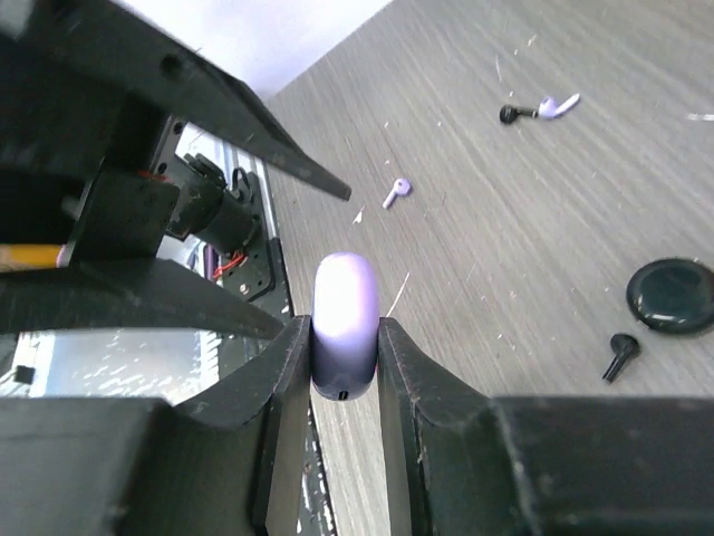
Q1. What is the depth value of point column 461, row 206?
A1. 39.2cm

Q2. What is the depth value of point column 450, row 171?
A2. 41.6cm

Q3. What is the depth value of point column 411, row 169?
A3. 44.5cm

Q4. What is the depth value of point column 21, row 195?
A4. 15.4cm

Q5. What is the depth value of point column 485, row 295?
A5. 34.2cm

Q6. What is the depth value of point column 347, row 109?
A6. 54.7cm

